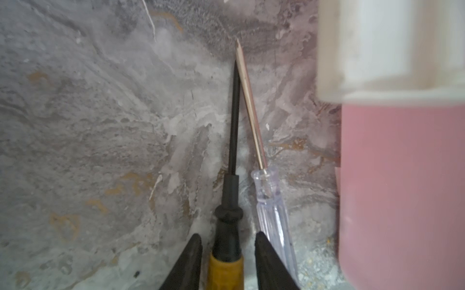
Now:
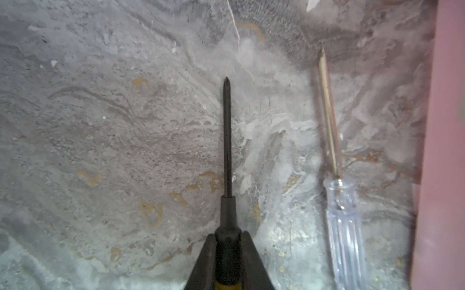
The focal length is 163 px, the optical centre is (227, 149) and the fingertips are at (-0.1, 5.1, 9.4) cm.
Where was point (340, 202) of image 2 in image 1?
[266, 191]
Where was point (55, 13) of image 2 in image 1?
out of view
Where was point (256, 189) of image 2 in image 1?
[185, 186]
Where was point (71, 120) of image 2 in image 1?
out of view
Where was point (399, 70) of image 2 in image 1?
[316, 61]
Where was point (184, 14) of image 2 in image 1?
[87, 1]
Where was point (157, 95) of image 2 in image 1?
[62, 92]
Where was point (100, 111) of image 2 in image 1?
out of view
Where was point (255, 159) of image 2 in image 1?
[181, 156]
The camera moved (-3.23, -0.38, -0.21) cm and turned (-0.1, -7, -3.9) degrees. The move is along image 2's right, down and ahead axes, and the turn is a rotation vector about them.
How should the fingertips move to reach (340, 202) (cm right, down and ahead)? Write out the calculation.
Same point in image 1: (266, 191)
Lens distortion: small
Without the rotation = (266, 191) rotated by (0.1, 7, 3.9) degrees = (285, 196)
Disparity in x = 285 - 340 = -55 px
Pixels from centre = 285 - 227 = 58 px
Depth = (focal length * move right - pixels from centre * move ahead) / disparity = (163 * (-3.23) - 58 * (-0.21)) / (-55) = (-526.49 - (-12.18)) / (-55) = -514.31 / (-55) = 9.4 cm
Right of the camera = (x - centre x) * depth / focal length = (340 - 227) * 9.4 / 163 = 6.5 cm
Down from the camera = (y - centre y) * depth / focal length = (202 - 149) * 9.4 / 163 = 3.1 cm
Offset = (right, down, depth) - fingertips = (6.5, 3.1, 9.4) - (-0.1, 5.1, 9.4) = (6.6, -2.0, 0.0) cm
Between the fingers? no
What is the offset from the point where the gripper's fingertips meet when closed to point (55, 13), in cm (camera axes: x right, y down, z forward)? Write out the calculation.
Same point in image 1: out of view, so can't triangulate
Depth: about 9.5 cm
Right of the camera: about -10.1 cm
Down from the camera: about -7.5 cm
Offset = (right, down, depth) - fingertips = (-10.1, -7.5, 9.5) - (-0.1, 5.1, 9.4) = (-10.0, -12.6, 0.1) cm
Between the fingers? no
